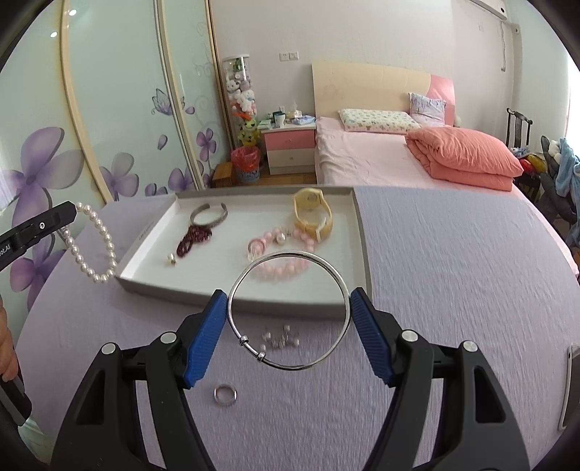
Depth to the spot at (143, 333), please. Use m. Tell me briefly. Relative to the camera, the spot at (143, 333) sits at a depth of 0.206 m.
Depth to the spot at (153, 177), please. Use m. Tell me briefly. Relative to the camera, the spot at (153, 177) sits at a depth of 1.070 m.
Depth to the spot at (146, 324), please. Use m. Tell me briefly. Relative to the camera, the spot at (146, 324) sits at a depth of 0.216 m.
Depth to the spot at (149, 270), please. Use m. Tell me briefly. Relative to the camera, the spot at (149, 270) sits at a depth of 0.282 m.
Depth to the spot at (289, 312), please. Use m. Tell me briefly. Relative to the camera, the spot at (289, 312) sits at a depth of 0.207 m.
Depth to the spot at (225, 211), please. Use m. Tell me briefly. Relative to the camera, the spot at (225, 211) sits at a depth of 0.357 m.
